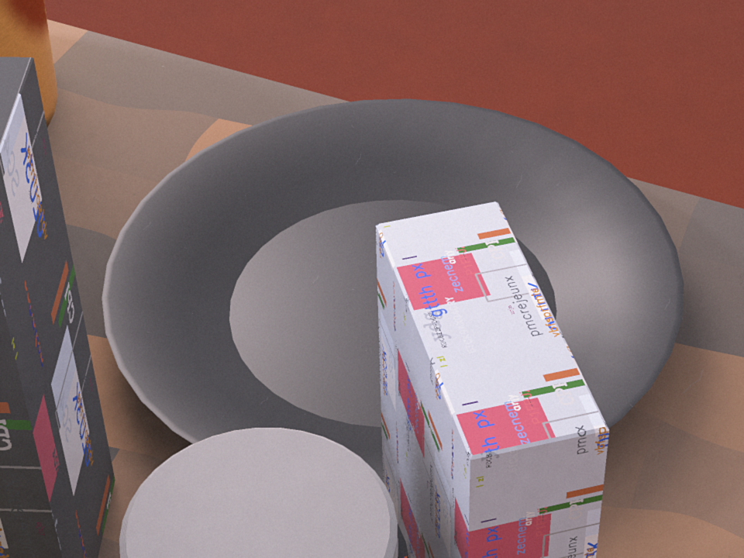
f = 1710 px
1. Which is at a greater distance from the camera, the spot at pixel column 468, row 96 or the plate at column 294, row 263?
The spot at pixel column 468, row 96, it's more distant.
2. Estimate the depth separation of the spot at pixel column 364, row 42 relative to the spot at pixel column 303, row 218. (in feet) A rough figure will do.
My estimate is 5 ft.
3. Tell me how far into the scene the spot at pixel column 308, row 105 sits, measured from the camera. (in feet) A rough figure will do.
Close to 3 ft.
4. The spot at pixel column 194, row 271 or the spot at pixel column 556, row 53: which one is nearer the camera?
I'd say the spot at pixel column 194, row 271.
5. Estimate the camera's range to the spot at pixel column 683, row 59. (in feet) A rough figure will do.
Roughly 7 ft.
